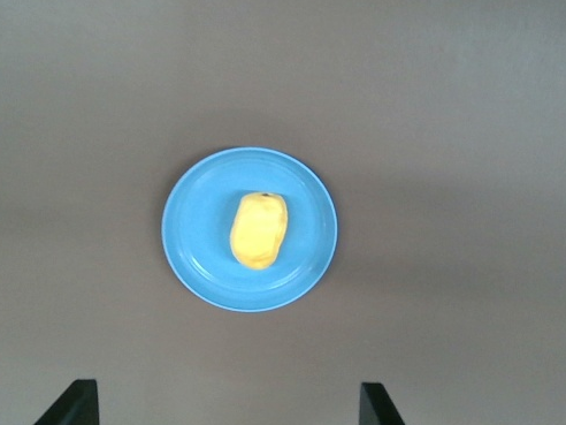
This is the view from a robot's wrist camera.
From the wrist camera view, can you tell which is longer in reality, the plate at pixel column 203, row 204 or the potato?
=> the plate
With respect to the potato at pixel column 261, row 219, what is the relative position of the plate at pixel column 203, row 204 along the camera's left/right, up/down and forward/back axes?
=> 6.7 cm to the left, 1.8 cm up, 3.2 cm forward
